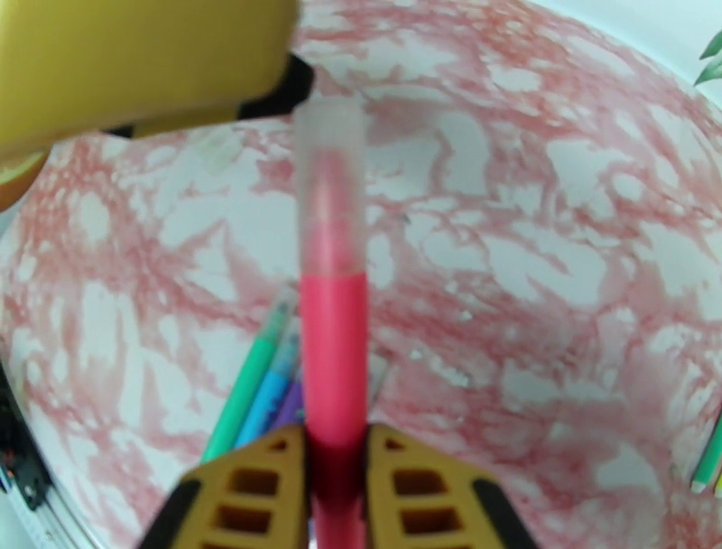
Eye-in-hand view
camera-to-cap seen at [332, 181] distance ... 0.08 m
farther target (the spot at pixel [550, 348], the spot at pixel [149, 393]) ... the spot at pixel [149, 393]
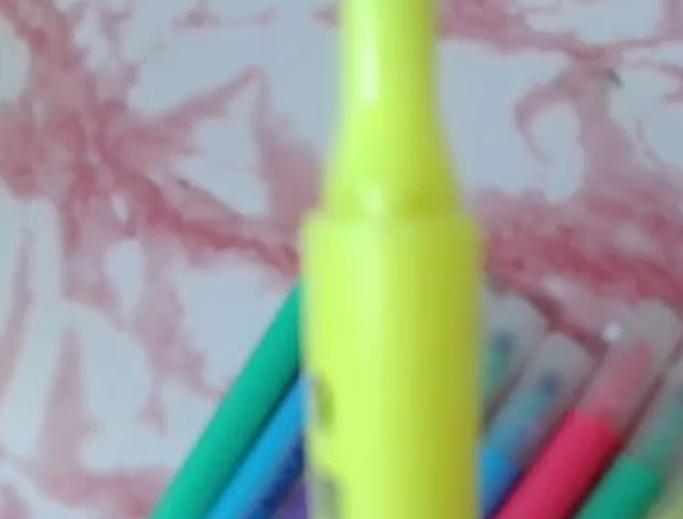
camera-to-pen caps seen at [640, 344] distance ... 0.20 m
